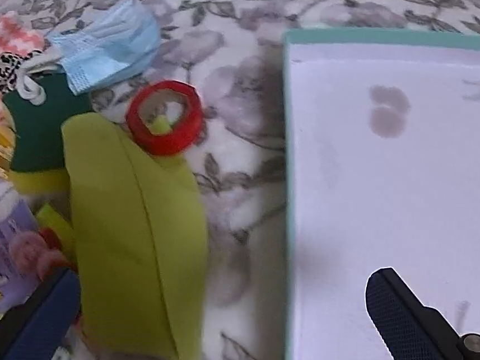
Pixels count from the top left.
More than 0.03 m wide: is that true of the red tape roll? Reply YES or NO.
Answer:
YES
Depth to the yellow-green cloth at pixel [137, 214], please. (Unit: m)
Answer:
~0.158 m
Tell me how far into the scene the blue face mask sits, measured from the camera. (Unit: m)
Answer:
~0.227 m
